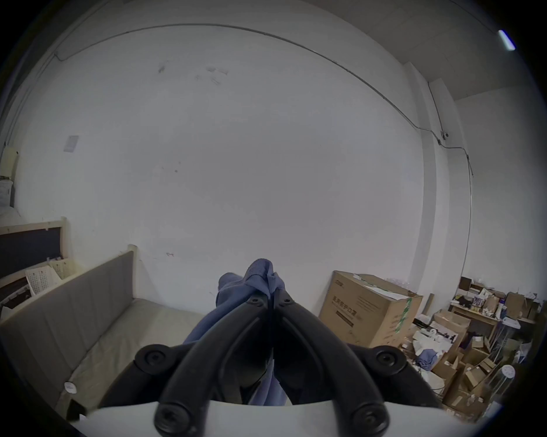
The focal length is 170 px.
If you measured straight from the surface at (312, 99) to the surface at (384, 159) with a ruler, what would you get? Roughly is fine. 3 ft
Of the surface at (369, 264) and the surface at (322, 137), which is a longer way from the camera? The surface at (369, 264)
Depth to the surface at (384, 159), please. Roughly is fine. 5 ft
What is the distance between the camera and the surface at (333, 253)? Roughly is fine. 4 ft
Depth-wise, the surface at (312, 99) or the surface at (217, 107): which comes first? The surface at (217, 107)
